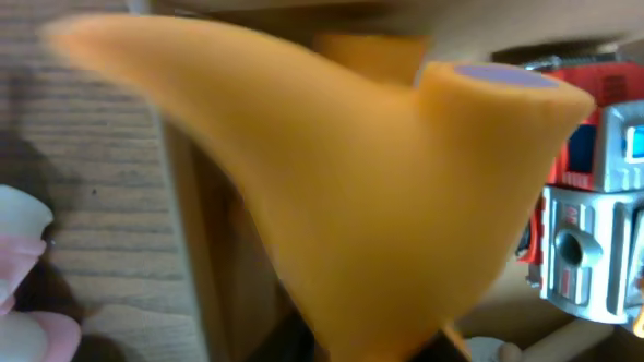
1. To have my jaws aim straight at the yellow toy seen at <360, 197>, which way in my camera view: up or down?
up
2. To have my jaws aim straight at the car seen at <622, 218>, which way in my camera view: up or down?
up
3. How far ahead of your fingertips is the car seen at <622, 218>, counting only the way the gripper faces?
1.2 inches
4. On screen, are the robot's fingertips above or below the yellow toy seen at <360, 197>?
below
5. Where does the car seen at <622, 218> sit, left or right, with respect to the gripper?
right
